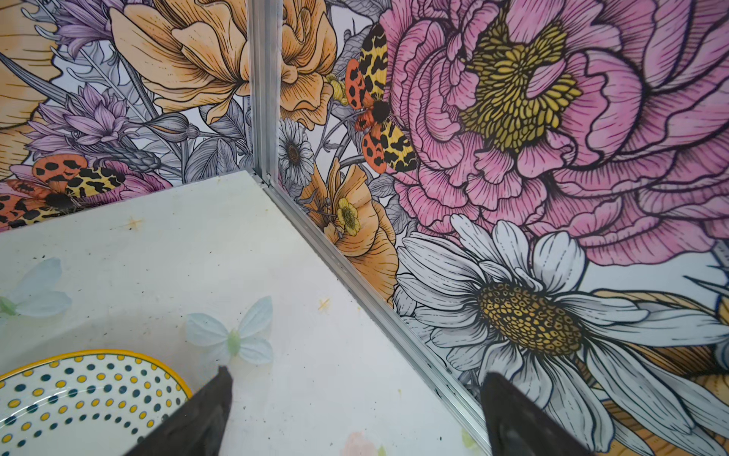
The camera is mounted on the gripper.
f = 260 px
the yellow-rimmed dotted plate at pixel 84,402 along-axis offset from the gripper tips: 8 cm.
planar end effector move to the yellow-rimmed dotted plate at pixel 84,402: 25 cm left, 14 cm down.
